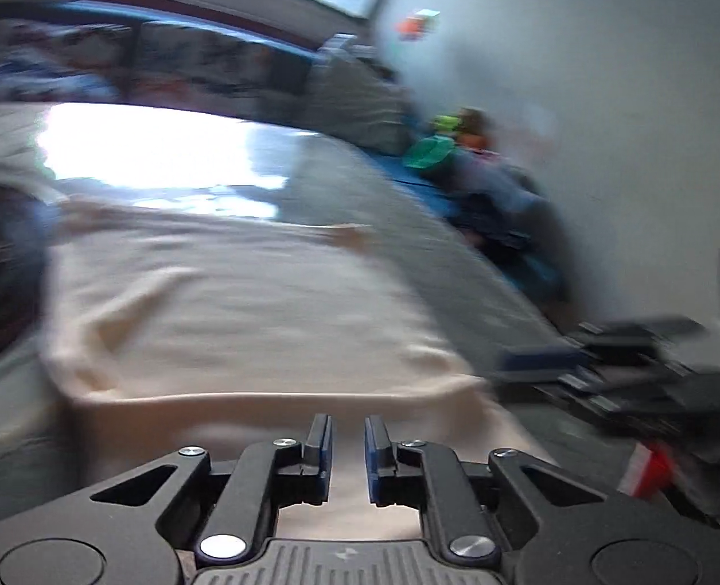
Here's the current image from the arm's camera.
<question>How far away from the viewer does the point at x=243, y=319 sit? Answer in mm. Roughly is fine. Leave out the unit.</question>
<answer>254</answer>
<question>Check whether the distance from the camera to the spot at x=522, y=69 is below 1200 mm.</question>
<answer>no</answer>
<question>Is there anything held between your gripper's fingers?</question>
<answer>No, my gripper's fingers are open with nothing between them.</answer>
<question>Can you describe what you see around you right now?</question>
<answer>A piece of cream or beige fabric is spread out on a grey surface in front of my open gripper, with bright light reflecting off the surface beyond it. Another dark gripper is blurred at the right, and a pile of colorful items sits beside a pale wall in the background. The view is somewhat blurry.</answer>
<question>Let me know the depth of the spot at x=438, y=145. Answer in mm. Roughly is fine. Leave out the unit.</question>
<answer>2089</answer>
